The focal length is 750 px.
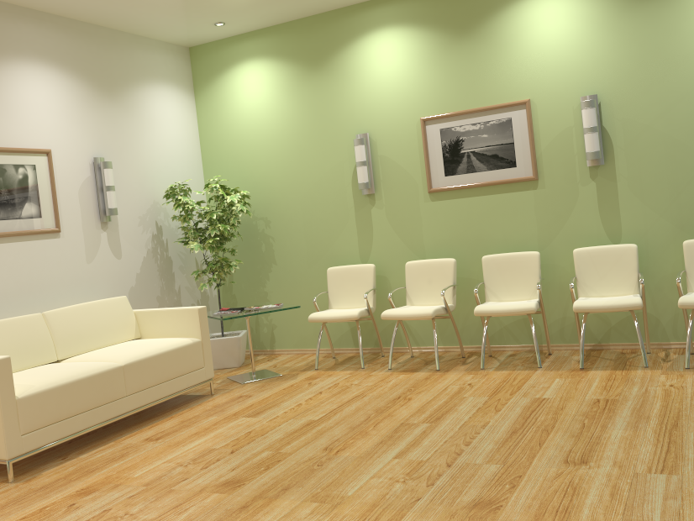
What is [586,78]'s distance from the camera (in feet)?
20.4

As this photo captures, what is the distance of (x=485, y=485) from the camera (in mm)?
3610

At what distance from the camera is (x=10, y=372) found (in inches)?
173

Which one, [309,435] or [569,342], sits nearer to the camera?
[309,435]

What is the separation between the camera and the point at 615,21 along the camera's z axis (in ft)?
20.0

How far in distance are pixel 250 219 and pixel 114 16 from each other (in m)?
2.41

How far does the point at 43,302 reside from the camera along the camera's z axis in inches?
234

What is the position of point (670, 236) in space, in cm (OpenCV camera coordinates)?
(258, -19, 608)

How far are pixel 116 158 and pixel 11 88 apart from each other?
48.0 inches

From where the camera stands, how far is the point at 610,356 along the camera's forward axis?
6084 millimetres

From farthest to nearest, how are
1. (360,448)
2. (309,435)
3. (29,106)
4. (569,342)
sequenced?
1. (569,342)
2. (29,106)
3. (309,435)
4. (360,448)

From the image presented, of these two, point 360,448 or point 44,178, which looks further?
point 44,178

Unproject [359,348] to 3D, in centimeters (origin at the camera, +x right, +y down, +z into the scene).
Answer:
(12, 86, 737)

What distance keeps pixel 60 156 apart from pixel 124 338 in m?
1.63

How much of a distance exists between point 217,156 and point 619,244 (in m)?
4.12

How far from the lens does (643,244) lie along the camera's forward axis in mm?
6171

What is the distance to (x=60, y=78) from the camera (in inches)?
246

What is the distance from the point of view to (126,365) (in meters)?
5.28

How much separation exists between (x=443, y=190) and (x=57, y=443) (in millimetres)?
3896

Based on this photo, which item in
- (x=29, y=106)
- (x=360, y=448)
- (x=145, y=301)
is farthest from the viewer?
(x=145, y=301)

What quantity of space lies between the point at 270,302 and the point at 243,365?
2.37 feet

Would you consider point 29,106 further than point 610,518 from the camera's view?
Yes

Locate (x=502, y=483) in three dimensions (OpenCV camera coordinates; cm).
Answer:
(74, 106, 361)
